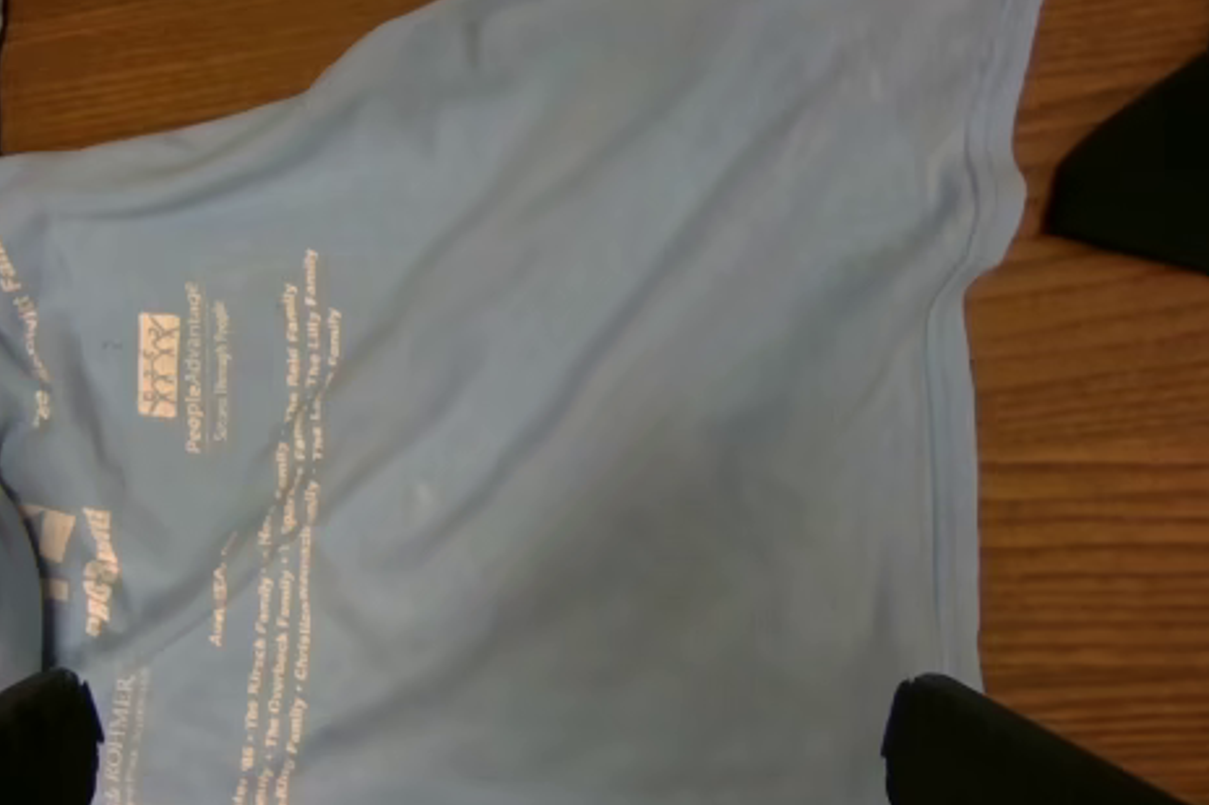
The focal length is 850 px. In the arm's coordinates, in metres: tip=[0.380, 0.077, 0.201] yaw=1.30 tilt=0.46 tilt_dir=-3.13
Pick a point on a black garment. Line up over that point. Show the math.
Black garment: pixel (1194, 181)
Spot straight below the gripper: (572, 512)
Error right in the picture ~ 0.197 m
Error up in the picture ~ 0.112 m
Picture right, in the arm's axes = (cos(yaw), sin(yaw)) = (cos(1.30), sin(1.30)) = (0.267, 0.964)
Picture up, in the arm's axes = (-sin(yaw), cos(yaw)) = (-0.964, 0.267)
Move = error right * picture right + error up * picture up = 0.197 * (0.267, 0.964) + 0.112 * (-0.964, 0.267) = (-0.055, 0.220) m
Goal = tip + move = (0.380, 0.077) + (-0.055, 0.220) = (0.325, 0.297) m
Length of the move = sqrt((-0.055)**2 + 0.220**2) = 0.227 m
Already lined up (within 0.02 m)? 0.227 >= 0.02, so no
